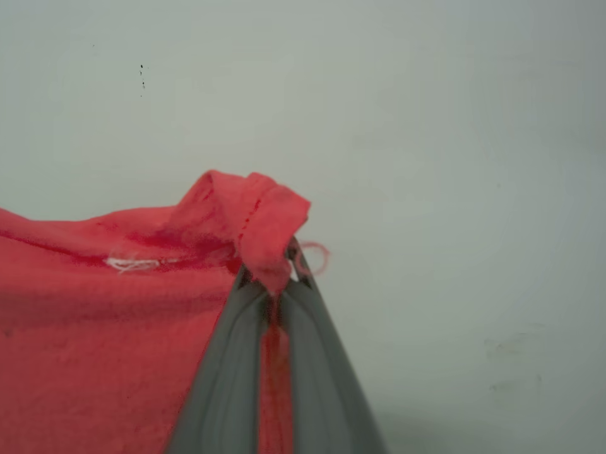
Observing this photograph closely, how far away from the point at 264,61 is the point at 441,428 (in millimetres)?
745

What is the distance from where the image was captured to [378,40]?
1.383 ft

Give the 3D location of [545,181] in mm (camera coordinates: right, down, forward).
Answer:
(338, -63, 457)

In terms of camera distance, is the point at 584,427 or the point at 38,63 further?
the point at 584,427

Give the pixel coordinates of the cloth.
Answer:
[26,315]

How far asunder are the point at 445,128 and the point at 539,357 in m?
0.43

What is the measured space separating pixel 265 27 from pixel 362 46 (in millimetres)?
137

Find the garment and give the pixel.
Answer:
(247, 215)

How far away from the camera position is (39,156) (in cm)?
53.0

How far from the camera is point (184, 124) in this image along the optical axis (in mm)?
476

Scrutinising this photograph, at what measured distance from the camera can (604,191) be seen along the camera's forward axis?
17.74 inches

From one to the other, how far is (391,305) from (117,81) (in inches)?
23.11

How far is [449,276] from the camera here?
0.52 m

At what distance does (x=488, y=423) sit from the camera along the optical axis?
0.62 metres

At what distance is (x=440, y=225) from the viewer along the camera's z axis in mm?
494

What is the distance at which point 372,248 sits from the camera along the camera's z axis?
520 millimetres

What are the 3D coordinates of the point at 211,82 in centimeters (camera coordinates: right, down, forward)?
(-13.6, -21.7, 44.8)

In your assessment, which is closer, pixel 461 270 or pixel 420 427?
pixel 461 270

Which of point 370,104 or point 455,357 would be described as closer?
point 370,104
